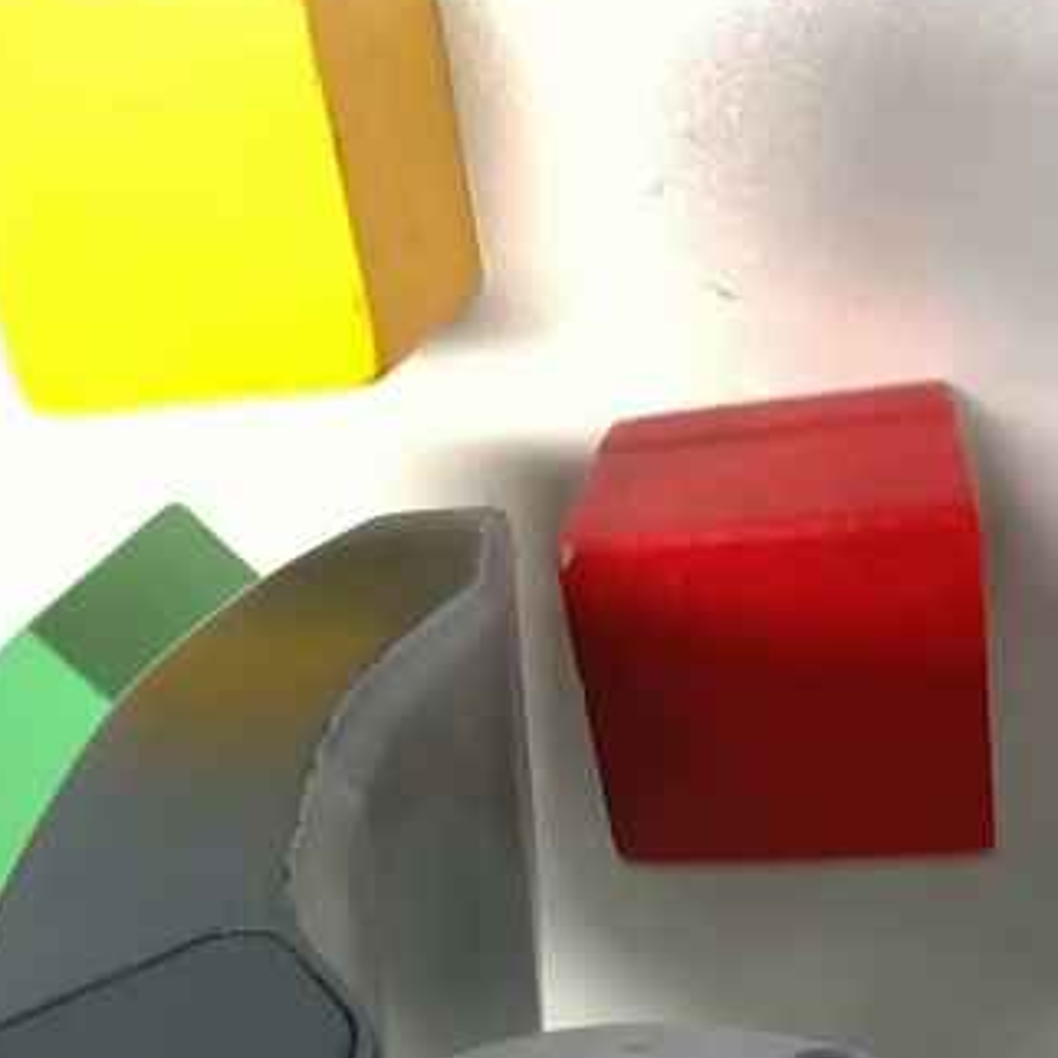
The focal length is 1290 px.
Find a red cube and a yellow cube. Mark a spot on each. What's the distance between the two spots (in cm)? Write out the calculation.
Red cube: pixel (763, 556), depth ≈ 12.3 cm
Yellow cube: pixel (202, 146), depth ≈ 11.5 cm
Offset in the image plane ≈ 6.4 cm
Depth offset = 12.3 − 11.5 = 0.8 cm
Total distance = √(offset in the image plane² + depth offset²) = √(6.4² + 0.8²) = 6.4 cm
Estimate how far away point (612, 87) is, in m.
0.14
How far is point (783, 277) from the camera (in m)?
0.15
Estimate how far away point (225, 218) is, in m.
0.12
